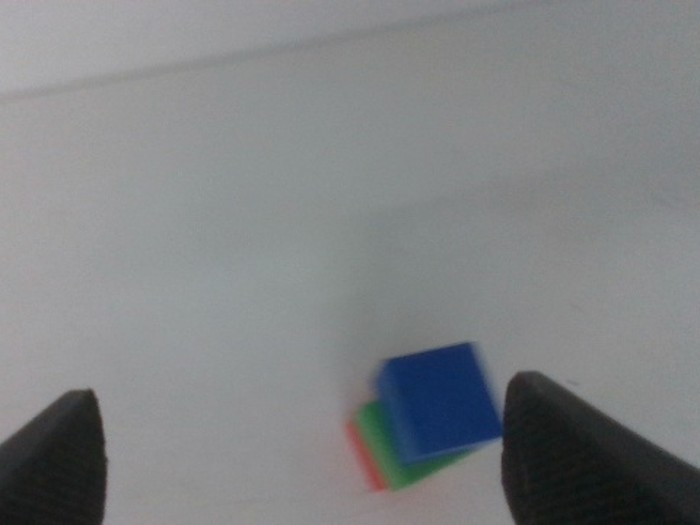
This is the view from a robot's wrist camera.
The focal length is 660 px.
> What advance is still needed to bring the fingertips level with the blue cube at (441,397)?
A. 0.111 metres B. 0.507 metres C. 0.185 metres D. 0.306 metres
C
> Left of the end effector or right of it, where's the blue cube at (441,397)?
A. left B. right
B
